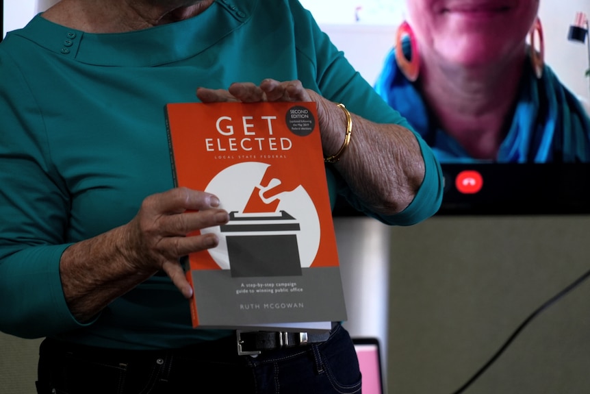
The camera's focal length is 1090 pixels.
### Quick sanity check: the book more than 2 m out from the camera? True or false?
false

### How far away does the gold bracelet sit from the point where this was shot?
about 1.176 m

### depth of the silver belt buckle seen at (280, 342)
about 1.174 m

